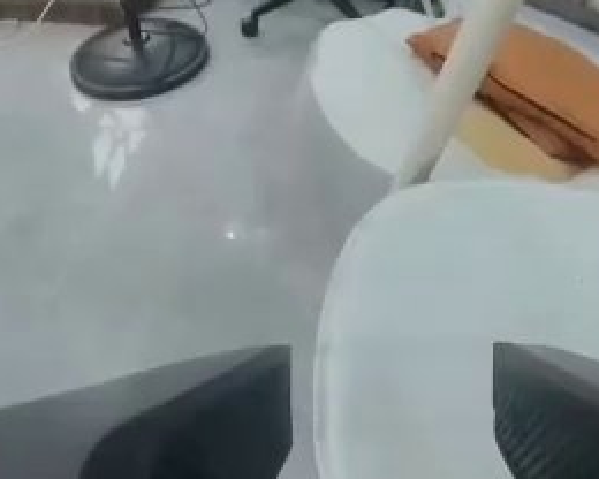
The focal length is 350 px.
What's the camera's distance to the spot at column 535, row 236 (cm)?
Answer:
I'd estimate 22.3 cm.
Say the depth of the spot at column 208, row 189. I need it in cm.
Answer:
It's 81.2 cm away.
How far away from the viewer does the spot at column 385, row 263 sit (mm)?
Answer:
Approximately 215 mm.
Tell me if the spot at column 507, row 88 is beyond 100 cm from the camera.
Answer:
No
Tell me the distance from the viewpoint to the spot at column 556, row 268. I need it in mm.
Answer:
Estimated at 215 mm.
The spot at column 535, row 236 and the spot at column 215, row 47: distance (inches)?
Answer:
About 45.5 in.
